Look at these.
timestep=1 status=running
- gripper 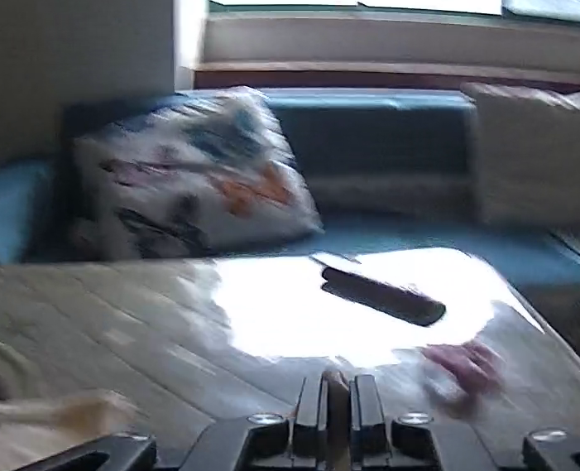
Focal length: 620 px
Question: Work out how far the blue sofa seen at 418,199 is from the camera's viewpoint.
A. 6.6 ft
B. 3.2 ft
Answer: A. 6.6 ft

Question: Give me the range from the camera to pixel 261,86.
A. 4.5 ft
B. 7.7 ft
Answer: B. 7.7 ft

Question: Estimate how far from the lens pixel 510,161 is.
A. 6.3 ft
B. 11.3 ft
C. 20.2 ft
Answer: A. 6.3 ft

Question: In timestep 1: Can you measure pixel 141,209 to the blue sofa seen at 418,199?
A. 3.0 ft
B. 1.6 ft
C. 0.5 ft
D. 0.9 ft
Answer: A. 3.0 ft

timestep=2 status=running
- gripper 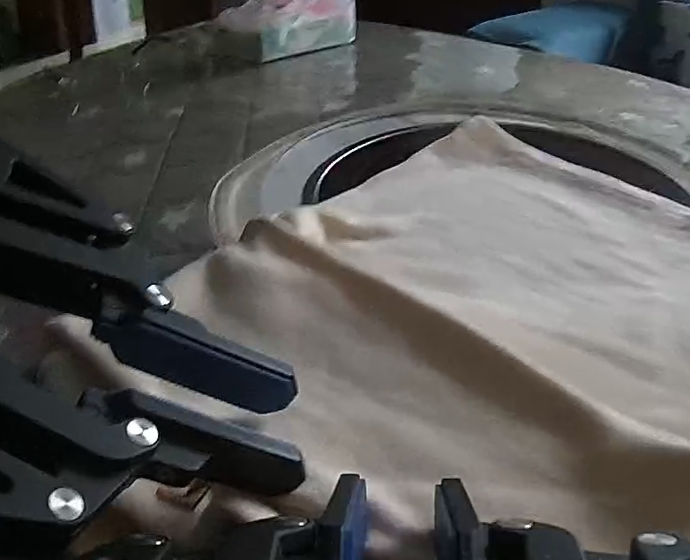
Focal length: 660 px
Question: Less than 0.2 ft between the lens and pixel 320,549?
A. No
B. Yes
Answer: A. No

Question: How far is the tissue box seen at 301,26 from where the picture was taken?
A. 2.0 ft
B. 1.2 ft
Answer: A. 2.0 ft

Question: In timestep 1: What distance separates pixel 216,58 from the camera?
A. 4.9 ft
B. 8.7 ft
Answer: B. 8.7 ft

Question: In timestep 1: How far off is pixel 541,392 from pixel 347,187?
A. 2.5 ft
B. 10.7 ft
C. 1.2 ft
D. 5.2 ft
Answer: D. 5.2 ft

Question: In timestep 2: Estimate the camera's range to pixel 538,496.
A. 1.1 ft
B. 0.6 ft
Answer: B. 0.6 ft

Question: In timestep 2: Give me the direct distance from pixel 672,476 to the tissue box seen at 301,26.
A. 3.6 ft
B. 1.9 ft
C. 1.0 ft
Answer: B. 1.9 ft

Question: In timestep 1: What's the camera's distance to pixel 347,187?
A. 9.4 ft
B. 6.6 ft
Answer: B. 6.6 ft

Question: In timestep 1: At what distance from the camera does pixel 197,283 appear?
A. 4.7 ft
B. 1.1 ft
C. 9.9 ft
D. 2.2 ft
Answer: D. 2.2 ft

